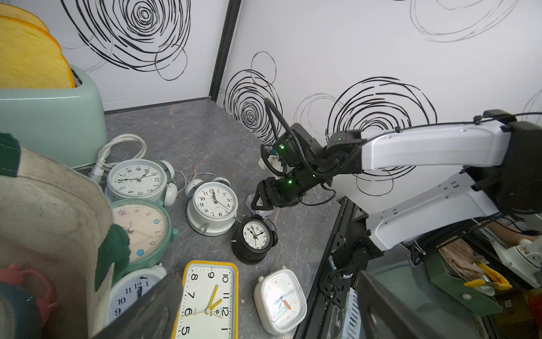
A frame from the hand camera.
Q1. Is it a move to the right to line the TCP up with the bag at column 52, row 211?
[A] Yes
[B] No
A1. [B]

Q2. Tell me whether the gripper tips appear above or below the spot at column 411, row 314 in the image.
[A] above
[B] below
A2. [A]

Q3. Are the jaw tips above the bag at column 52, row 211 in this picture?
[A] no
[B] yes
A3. [A]

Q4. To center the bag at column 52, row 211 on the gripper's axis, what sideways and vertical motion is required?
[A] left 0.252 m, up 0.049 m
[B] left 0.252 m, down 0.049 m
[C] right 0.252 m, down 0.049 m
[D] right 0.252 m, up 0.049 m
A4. [B]

